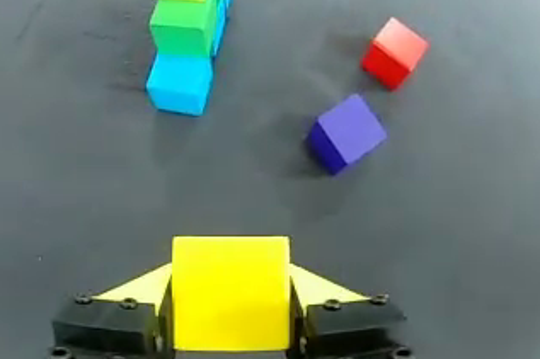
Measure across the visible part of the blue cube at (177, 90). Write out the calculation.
Actual span ≈ 3.4 cm
Edges: (175, 111), (183, 55)
Apparent span = √((183 − 175)² + (111 − 55)²) = 57 px
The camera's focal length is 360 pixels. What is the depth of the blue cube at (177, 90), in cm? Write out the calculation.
Depth = focal length × actual span / apparent span = 360 × 3.4 / 57 = 21.5 cm
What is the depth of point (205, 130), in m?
0.220
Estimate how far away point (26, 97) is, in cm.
23.3
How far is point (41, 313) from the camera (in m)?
0.182
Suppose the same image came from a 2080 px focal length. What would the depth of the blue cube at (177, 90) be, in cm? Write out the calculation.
Depth = focal length × actual span / apparent span = 2080 × 3.4 / 57 = 124.1 cm
